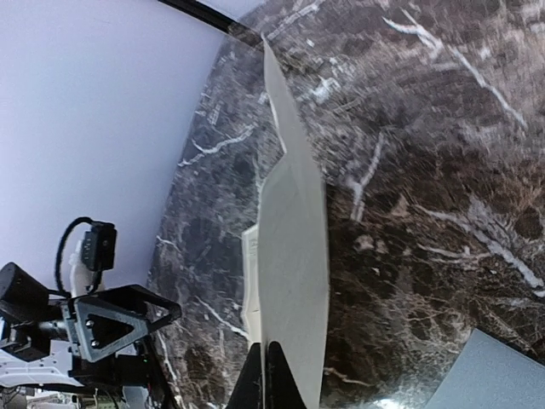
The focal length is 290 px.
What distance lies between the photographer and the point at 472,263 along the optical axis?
0.13 m

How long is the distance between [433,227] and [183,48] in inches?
25.62

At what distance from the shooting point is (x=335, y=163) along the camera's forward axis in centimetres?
23.6

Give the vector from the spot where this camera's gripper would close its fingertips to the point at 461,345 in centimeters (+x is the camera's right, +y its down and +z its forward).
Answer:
(10.7, 2.5, 2.8)

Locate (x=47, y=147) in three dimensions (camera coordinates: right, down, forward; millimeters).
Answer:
(-450, -118, 481)

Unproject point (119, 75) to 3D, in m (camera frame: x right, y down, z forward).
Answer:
(-0.313, -0.279, 0.535)

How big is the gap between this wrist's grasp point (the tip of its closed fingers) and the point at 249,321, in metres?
0.20

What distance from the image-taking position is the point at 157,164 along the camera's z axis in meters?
0.61

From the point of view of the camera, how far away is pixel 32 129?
17.99 inches

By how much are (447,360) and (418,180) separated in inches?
4.42

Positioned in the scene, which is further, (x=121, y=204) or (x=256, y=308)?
(x=121, y=204)

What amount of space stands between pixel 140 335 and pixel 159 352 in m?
0.28

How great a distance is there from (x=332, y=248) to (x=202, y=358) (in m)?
0.24

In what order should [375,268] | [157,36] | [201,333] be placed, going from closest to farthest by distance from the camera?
1. [375,268]
2. [201,333]
3. [157,36]

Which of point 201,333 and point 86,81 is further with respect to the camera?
point 86,81

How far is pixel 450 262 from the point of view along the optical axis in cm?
14.1

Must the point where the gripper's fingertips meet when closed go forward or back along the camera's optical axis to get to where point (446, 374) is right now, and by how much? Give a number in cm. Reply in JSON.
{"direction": "forward", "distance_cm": 2.8}

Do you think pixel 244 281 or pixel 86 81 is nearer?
pixel 244 281

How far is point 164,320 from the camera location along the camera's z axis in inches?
11.97

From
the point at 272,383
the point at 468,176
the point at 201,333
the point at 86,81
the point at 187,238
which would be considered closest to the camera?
the point at 272,383

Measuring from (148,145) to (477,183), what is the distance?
0.61 metres

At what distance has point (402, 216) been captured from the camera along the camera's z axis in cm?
17.6

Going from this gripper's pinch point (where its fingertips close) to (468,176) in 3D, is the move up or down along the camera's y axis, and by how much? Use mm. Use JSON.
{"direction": "up", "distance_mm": 68}

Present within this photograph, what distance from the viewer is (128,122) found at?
0.56 meters

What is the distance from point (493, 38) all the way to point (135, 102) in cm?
62.3

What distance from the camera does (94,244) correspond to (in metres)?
0.27

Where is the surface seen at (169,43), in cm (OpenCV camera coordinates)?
(-22.0, -37.3, 57.8)
